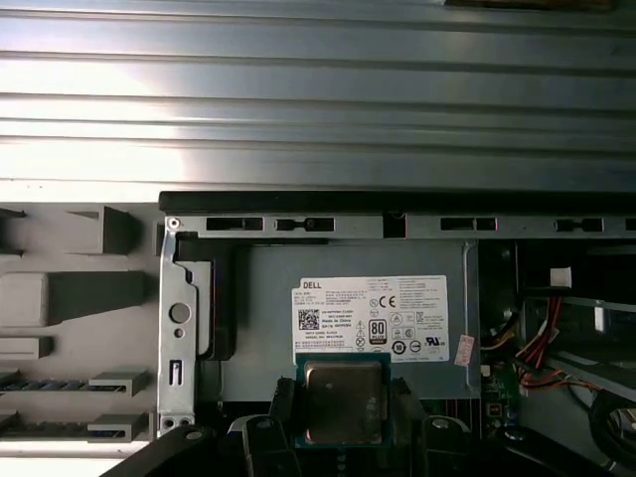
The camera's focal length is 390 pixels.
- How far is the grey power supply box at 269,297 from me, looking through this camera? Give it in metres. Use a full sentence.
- The grey power supply box at 269,297 lies at roughly 0.194 m from the camera.
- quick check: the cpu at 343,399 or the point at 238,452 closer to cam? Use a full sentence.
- From the camera's viewpoint, the closer of the cpu at 343,399 and the point at 238,452 is the point at 238,452.
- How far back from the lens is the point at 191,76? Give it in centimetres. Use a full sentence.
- The point at 191,76 sits 36.4 cm from the camera.
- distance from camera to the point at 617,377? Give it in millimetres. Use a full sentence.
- Along the camera's viewing axis, the point at 617,377 is 252 mm out.
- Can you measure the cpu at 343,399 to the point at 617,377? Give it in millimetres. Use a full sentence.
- From the cpu at 343,399 to the point at 617,377 it is 212 mm.
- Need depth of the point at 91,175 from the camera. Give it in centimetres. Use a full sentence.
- From the viewpoint of this photo, the point at 91,175 is 35.7 cm away.
